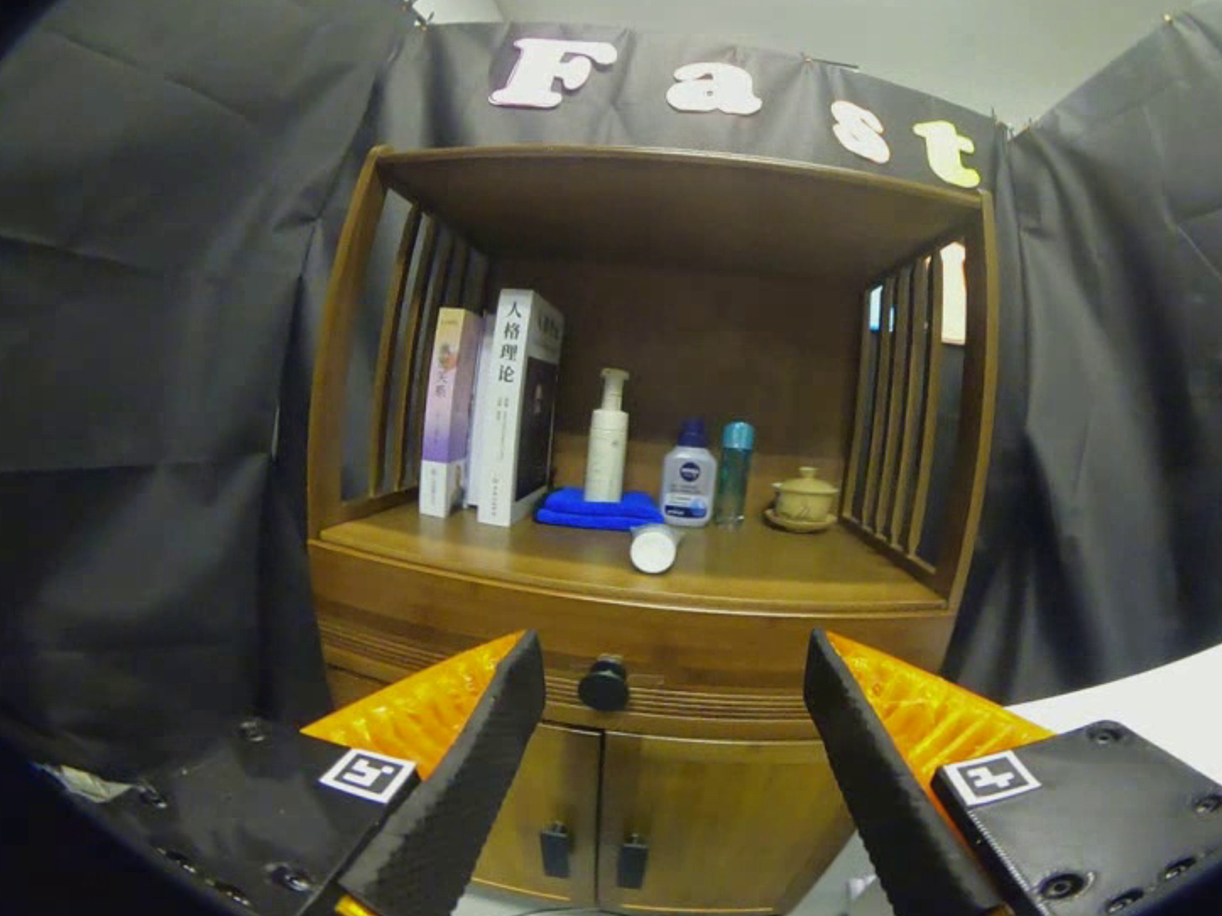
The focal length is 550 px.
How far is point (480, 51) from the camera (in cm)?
101.4
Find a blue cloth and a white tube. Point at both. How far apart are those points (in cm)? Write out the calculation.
Blue cloth: at (597, 511), depth: about 58.0 cm
White tube: at (653, 551), depth: about 43.6 cm
Difference in the image plane: about 7.0 cm
Depth difference = 58.0 - 43.6 = 14.4 cm
Straight-line distance = sqrt(difference in the image plane^2 + depth difference^2) = sqrt(7.0^2 + 14.4^2) = 16.0 cm
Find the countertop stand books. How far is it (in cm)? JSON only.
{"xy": [492, 408], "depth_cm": 52.6}
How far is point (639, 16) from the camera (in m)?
1.218
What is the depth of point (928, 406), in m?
0.495
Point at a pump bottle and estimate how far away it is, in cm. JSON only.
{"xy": [607, 436], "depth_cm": 63.7}
